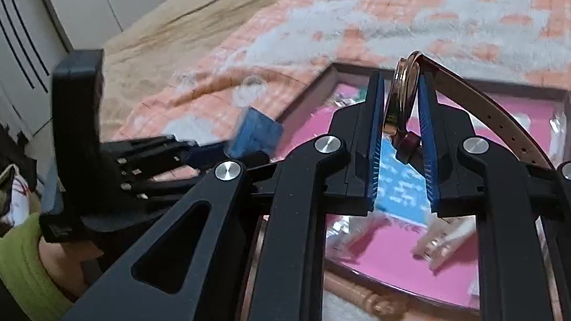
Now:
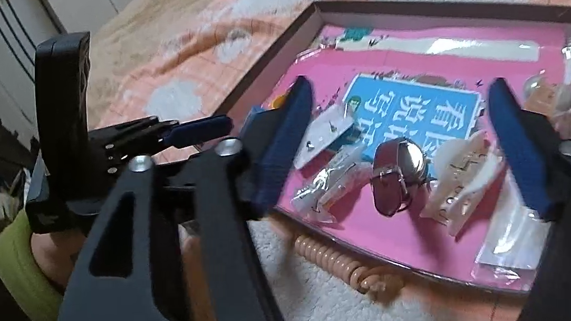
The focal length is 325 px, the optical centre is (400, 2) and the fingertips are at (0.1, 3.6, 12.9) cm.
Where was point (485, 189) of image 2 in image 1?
[465, 237]
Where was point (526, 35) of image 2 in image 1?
[520, 109]
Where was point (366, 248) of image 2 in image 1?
[379, 278]
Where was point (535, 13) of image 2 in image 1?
[530, 92]
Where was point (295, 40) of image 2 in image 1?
[313, 97]
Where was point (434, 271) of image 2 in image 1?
[435, 297]
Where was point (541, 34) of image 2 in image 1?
[533, 109]
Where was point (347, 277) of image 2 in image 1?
[362, 303]
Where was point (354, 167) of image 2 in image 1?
[370, 215]
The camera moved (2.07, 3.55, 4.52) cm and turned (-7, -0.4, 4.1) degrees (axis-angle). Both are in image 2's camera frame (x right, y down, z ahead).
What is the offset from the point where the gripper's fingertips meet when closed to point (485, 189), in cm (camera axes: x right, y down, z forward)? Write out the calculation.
Match in image 1: (465, 237)
Lens distortion: too large to triangulate
Estimated depth ~ 17.4 cm
Right of the camera ~ 5.3 cm
Down from the camera ~ 11.7 cm
From the fingertips = (right, down, depth) - fingertips = (5.3, 11.7, 17.4) - (0.1, 3.6, 12.9) = (5.2, 8.1, 4.5) cm
Between the fingers? no
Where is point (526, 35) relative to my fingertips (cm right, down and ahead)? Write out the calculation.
Match in image 1: (520, 109)
Lens distortion: too large to triangulate
Estimated depth ~ 28.3 cm
Right of the camera ~ 11.6 cm
Down from the camera ~ 3.1 cm
From the fingertips = (right, down, depth) - fingertips = (11.6, 3.1, 28.3) - (0.1, 3.6, 12.9) = (11.5, -0.5, 15.4) cm
Between the fingers? no
